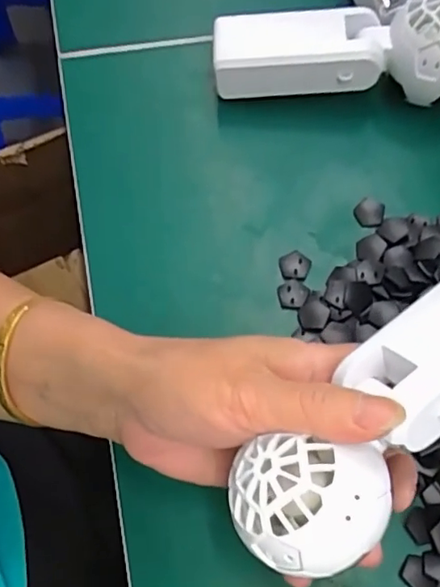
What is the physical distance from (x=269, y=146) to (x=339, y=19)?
0.289 feet

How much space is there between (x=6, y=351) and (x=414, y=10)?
31.6 cm

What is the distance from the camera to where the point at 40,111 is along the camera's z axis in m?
1.283

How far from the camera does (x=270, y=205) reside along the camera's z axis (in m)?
0.361

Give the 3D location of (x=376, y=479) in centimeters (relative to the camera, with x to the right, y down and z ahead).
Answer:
(5.8, 6.8, 18.4)

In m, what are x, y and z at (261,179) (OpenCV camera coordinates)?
(0.030, -0.071, 0.373)

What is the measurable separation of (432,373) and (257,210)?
0.634 feet

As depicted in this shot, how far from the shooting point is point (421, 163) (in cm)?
37.4

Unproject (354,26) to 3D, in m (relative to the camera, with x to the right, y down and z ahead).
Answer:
(0.088, -0.165, 0.376)

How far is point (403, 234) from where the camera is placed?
13.42 inches

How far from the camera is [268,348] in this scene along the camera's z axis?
0.216m

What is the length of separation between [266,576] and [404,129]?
302 mm

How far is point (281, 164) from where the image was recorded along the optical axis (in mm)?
375

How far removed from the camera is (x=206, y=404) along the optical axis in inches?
7.71

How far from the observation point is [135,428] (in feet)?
0.732

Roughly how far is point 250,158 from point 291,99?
0.161 ft

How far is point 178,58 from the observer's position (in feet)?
1.412
